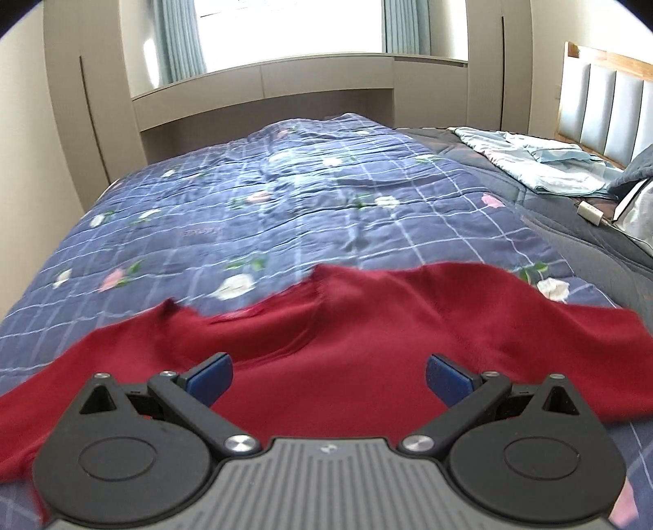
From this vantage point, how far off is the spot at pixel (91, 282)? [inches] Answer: 15 inches.
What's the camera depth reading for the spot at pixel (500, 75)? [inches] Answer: 51 inches.
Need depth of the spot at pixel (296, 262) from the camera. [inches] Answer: 14 inches.
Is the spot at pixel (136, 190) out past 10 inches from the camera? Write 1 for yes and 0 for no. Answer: 1
